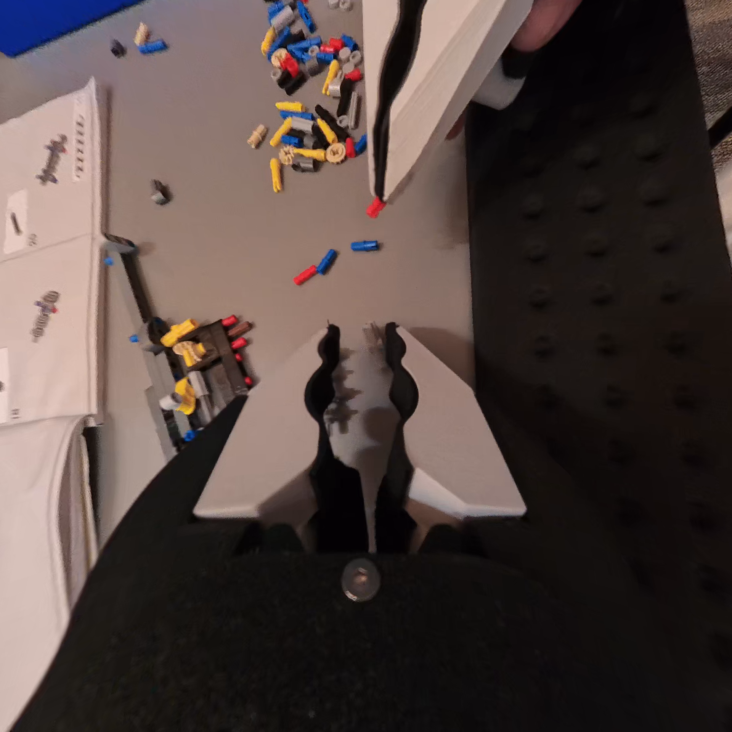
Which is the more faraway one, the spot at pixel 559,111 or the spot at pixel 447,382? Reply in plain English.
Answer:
the spot at pixel 559,111
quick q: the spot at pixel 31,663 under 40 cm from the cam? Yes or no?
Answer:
Yes
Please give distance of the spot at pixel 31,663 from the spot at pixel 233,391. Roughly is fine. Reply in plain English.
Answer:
It comes to 19 cm.
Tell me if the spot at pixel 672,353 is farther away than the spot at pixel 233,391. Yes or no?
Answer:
No
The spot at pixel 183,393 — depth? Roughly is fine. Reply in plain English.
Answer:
Roughly 18 cm.
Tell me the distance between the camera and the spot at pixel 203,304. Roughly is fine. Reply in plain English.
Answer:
Estimated at 20 cm.
